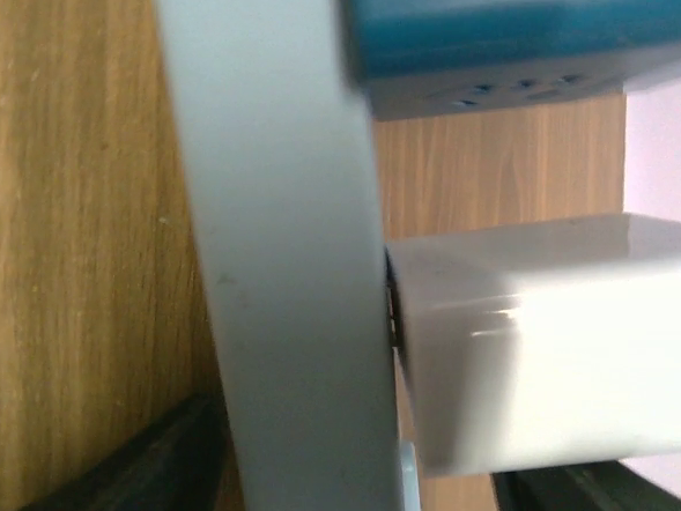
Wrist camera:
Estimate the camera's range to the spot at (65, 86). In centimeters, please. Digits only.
7.8
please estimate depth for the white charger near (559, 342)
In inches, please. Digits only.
2.3
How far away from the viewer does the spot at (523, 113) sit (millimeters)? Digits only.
219
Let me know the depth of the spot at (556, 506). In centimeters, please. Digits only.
7.1
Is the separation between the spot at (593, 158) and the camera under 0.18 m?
No.
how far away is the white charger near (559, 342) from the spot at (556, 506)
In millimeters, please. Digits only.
33
